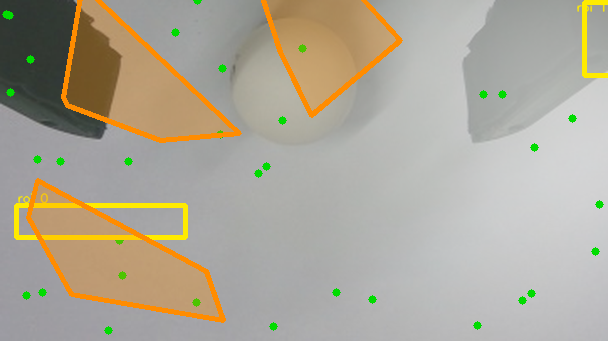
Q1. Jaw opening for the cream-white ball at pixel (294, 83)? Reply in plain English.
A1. I'd say 3.8 centimeters.

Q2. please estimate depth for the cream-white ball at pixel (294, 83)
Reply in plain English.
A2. Roughly 10.1 centimeters.

